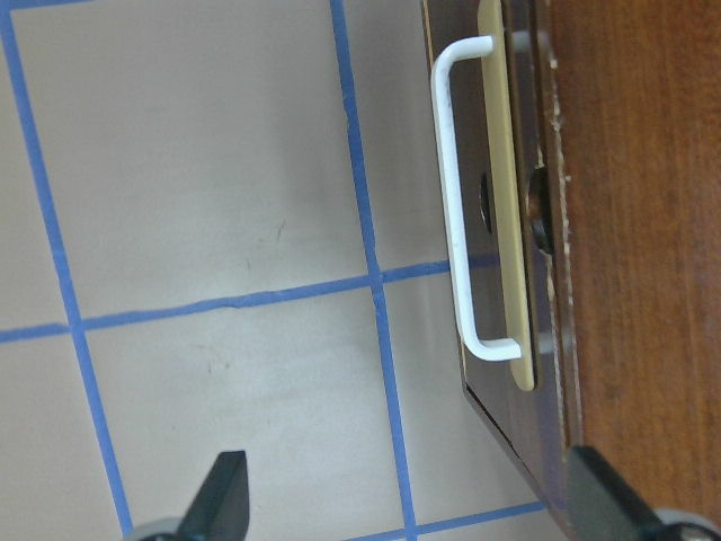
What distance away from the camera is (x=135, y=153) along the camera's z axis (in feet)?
1.31

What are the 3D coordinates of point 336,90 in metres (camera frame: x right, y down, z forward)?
(-0.021, -0.141, 0.405)

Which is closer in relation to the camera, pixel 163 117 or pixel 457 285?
pixel 457 285

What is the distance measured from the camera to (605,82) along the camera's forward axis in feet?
0.69

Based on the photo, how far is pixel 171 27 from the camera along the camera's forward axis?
385 mm

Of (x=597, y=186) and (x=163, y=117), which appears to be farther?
(x=163, y=117)

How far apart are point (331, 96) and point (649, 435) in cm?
31.0

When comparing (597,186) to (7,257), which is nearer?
(597,186)

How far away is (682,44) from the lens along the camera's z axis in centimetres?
21.3

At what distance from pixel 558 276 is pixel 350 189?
22.2 centimetres

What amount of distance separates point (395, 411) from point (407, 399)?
1.5 centimetres

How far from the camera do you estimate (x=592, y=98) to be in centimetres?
21.2

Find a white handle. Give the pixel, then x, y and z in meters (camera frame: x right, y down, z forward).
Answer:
(450,191), at (0.045, -0.042, 0.271)

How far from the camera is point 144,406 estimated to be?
0.43 meters

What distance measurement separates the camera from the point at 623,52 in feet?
0.69

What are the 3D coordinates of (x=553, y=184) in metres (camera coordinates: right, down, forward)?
(0.080, -0.037, 0.221)

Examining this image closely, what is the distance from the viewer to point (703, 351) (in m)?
0.24

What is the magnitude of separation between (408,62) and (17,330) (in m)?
0.37
